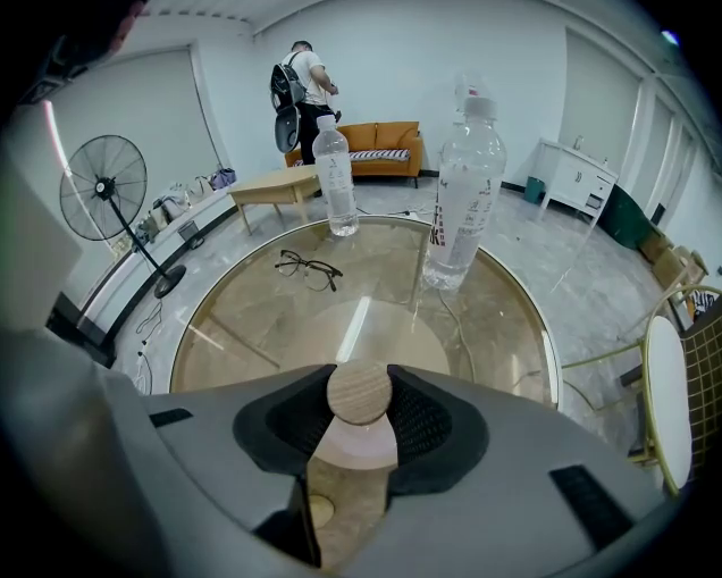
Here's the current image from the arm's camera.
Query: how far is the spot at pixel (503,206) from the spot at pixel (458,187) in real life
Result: 2.0 m
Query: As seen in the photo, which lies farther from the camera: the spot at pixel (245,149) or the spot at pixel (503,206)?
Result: the spot at pixel (245,149)
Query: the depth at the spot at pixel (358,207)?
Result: 1.5 m
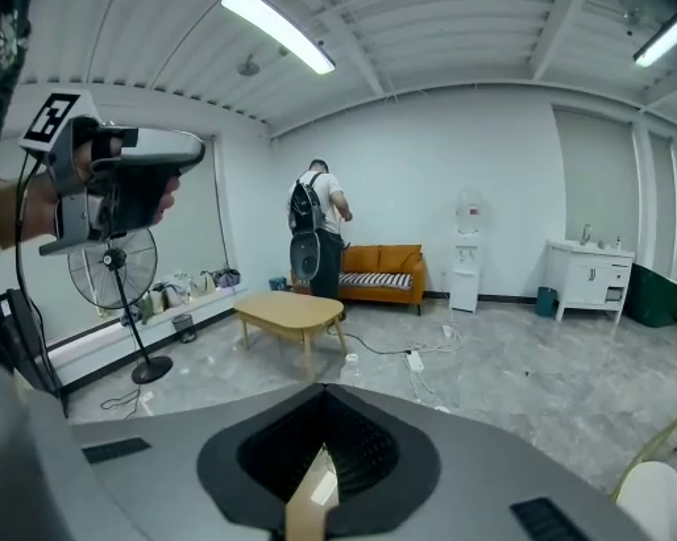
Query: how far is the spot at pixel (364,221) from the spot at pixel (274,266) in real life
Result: 1.7 m
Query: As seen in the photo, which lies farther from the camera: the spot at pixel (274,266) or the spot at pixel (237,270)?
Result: the spot at pixel (274,266)
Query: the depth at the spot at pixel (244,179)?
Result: 2.7 m
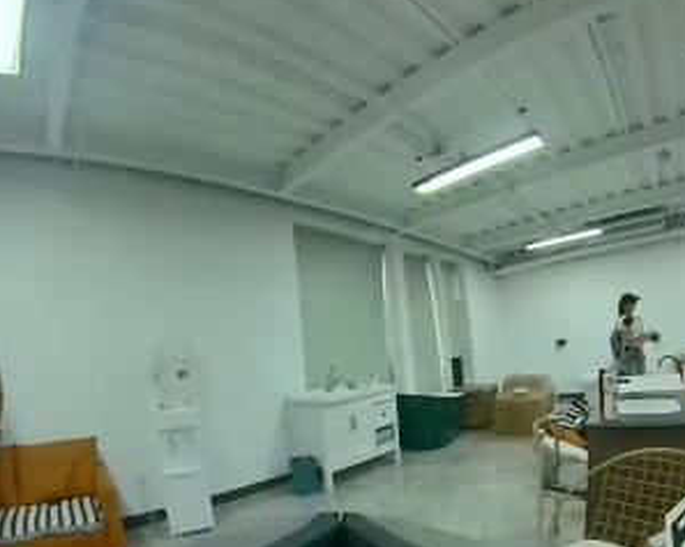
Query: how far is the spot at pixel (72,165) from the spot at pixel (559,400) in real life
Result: 7.0 m
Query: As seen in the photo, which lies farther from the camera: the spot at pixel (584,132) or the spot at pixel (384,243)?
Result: the spot at pixel (384,243)
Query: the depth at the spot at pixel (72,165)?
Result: 2.3 m
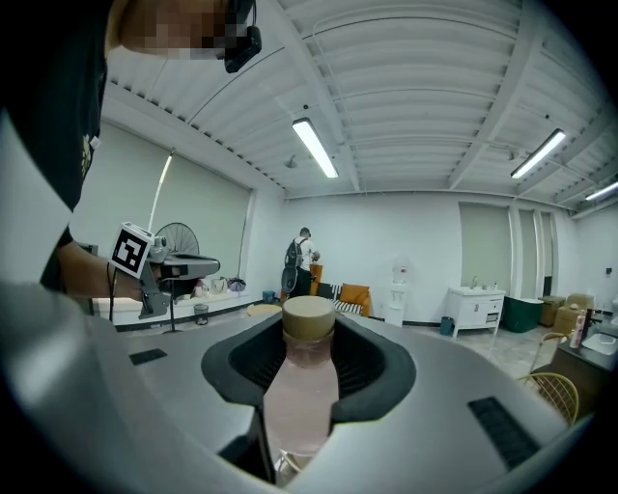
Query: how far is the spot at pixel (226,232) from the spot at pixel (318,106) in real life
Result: 2.6 m
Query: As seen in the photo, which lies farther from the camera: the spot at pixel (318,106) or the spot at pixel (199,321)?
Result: the spot at pixel (199,321)
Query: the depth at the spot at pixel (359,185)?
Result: 2.9 m
